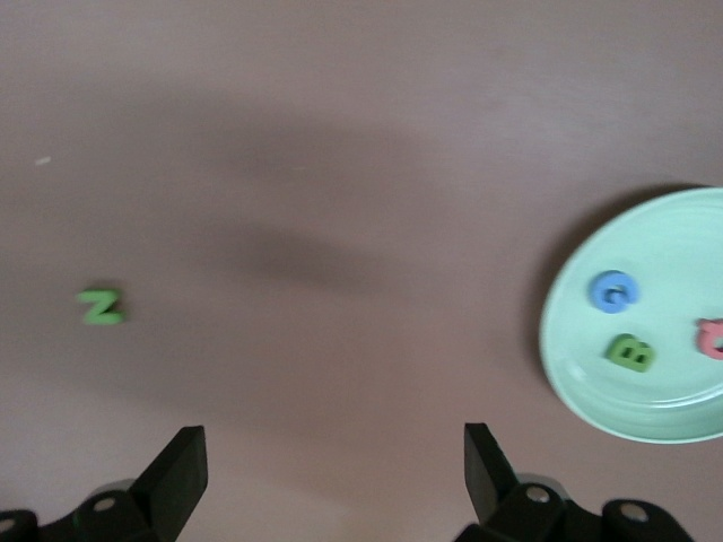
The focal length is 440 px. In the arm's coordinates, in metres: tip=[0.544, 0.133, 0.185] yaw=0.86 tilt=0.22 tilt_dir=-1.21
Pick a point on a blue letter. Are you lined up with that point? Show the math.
Blue letter: pixel (613, 293)
Going straight down, the gripper lands at: (373, 275)
Offset right in the picture: about 0.180 m
Offset up in the picture: about -0.008 m
Picture right, in the arm's axes = (cos(yaw), sin(yaw)) = (cos(0.86), sin(0.86)) = (0.652, 0.758)
Picture up, in the arm's axes = (-sin(yaw), cos(yaw)) = (-0.758, 0.652)
Move = offset right * picture right + offset up * picture up = 0.180 * (0.652, 0.758) + (-0.008) * (-0.758, 0.652) = (0.123, 0.131) m
New position = tip + move = (0.544, 0.133) + (0.123, 0.131) = (0.667, 0.264) m
Length of the move = sqrt(0.123^2 + 0.131^2) = 0.180 m
Lined up (within 0.02 m)? 0.180 >= 0.02, so no
